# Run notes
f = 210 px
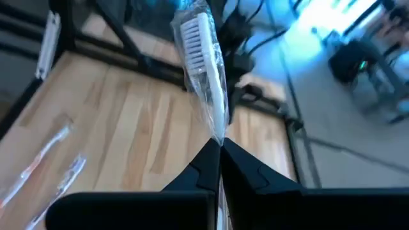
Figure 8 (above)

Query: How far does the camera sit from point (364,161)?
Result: 7.3 ft.
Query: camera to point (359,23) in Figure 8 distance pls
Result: 11.6 ft.
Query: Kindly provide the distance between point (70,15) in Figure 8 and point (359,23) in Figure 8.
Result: 14.6 ft.
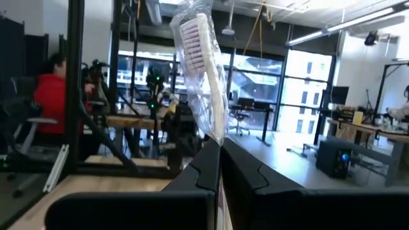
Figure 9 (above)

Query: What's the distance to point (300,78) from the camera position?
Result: 15.9 ft.
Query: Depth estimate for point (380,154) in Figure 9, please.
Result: 8.6 ft.
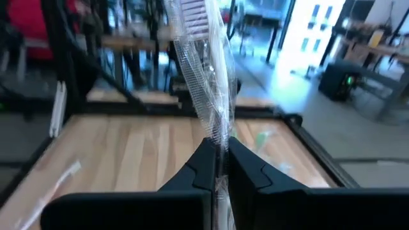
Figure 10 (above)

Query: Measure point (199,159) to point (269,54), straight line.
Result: 15.3 ft.
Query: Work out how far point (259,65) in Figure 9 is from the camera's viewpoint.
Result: 15.7 ft.
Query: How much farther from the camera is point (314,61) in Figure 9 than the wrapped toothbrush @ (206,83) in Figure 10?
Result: 15.5 ft.
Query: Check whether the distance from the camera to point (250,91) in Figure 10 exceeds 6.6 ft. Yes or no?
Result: Yes.
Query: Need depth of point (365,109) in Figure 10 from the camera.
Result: 9.3 ft.
